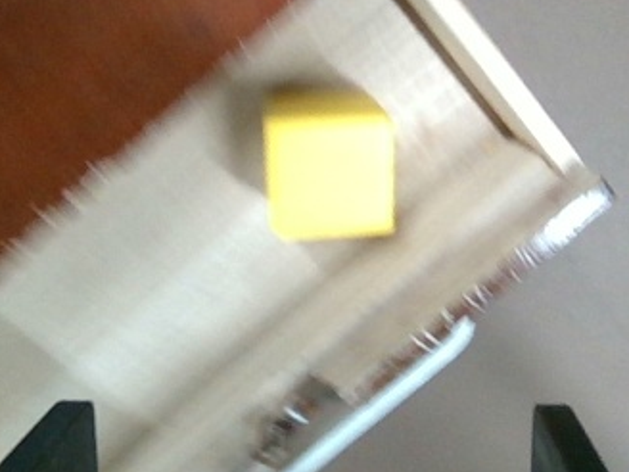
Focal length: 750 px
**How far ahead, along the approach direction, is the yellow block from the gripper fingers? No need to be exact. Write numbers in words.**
Fourteen centimetres.

